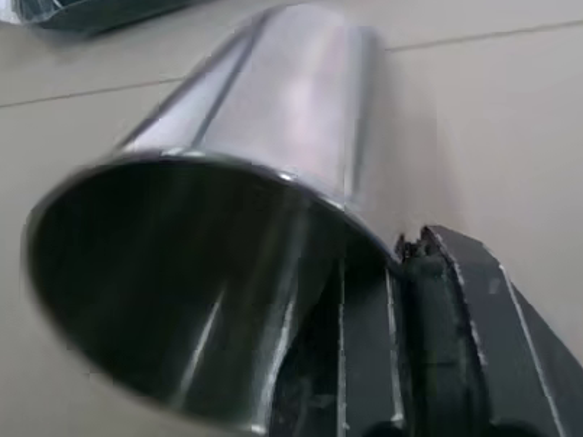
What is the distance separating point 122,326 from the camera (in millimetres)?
90

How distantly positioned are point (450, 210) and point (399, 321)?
7.2cm

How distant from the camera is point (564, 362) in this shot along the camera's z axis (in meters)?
0.06

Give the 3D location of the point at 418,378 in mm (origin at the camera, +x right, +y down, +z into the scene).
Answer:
(14, 18, 63)

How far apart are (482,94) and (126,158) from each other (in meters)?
0.13

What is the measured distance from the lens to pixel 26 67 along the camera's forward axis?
26.7cm

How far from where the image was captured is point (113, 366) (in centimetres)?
8.7

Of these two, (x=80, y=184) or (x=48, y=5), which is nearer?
(x=80, y=184)

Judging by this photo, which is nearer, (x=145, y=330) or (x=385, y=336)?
(x=385, y=336)

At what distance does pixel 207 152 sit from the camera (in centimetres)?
7.1

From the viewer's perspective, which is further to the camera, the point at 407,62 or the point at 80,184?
the point at 407,62

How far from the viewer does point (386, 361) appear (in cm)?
6.1

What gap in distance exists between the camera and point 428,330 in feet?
0.22

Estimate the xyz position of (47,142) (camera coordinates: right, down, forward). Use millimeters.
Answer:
(-82, -26, 199)

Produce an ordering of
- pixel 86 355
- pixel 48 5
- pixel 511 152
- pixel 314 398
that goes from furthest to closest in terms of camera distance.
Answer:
pixel 48 5 → pixel 511 152 → pixel 86 355 → pixel 314 398

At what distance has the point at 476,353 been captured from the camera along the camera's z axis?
6.1 cm

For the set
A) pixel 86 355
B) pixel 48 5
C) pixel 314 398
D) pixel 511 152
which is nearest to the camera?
pixel 314 398

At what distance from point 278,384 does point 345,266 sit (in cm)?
1.9

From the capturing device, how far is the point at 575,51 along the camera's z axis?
177mm

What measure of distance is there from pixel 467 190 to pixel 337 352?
0.282 ft

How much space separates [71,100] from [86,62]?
0.04m

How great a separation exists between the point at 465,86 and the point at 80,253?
0.13 metres

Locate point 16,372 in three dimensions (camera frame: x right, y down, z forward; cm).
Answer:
(-5.6, 3.1, 12.2)
